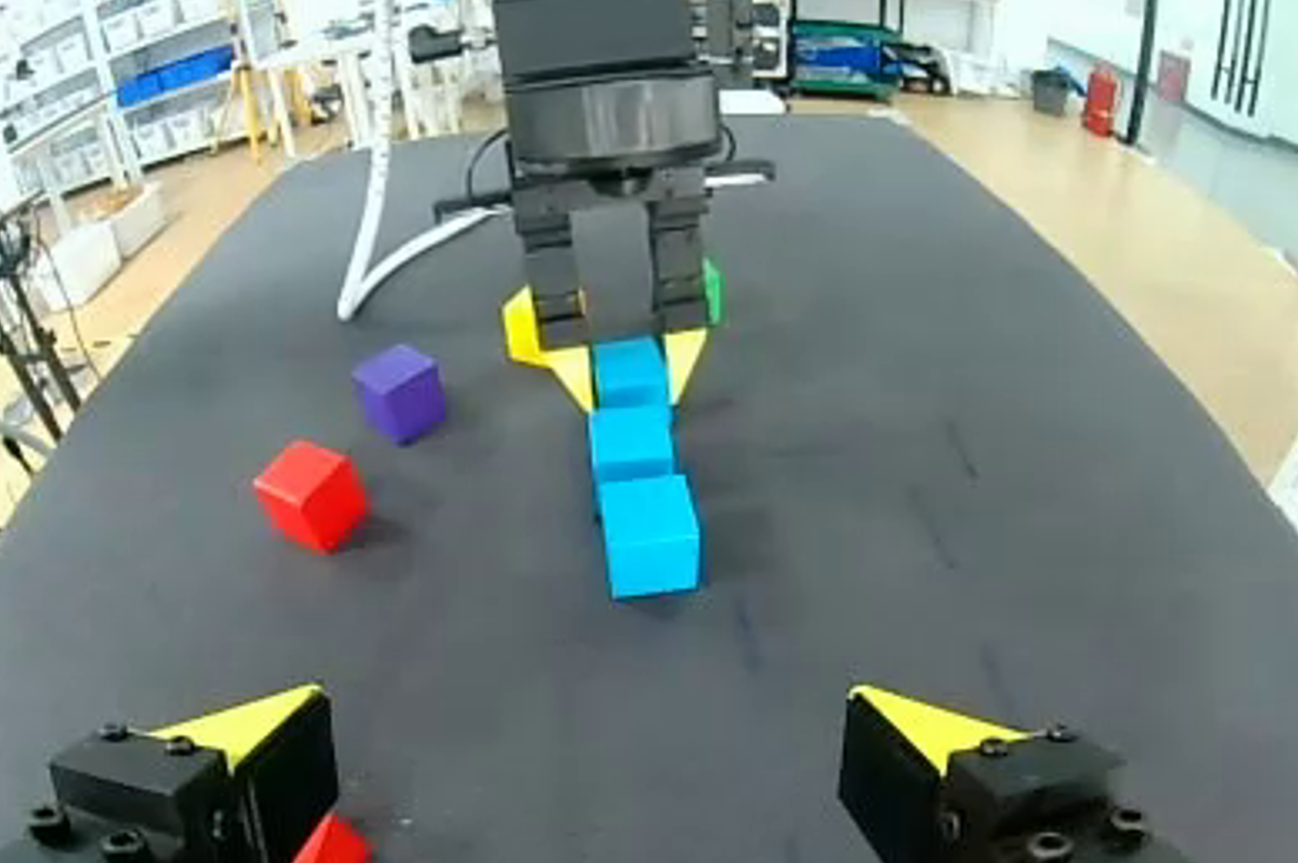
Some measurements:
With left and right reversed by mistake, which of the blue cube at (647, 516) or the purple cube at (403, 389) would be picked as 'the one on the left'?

the blue cube

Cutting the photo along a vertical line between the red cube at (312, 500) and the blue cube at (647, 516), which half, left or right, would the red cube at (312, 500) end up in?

left

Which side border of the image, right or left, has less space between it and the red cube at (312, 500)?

left

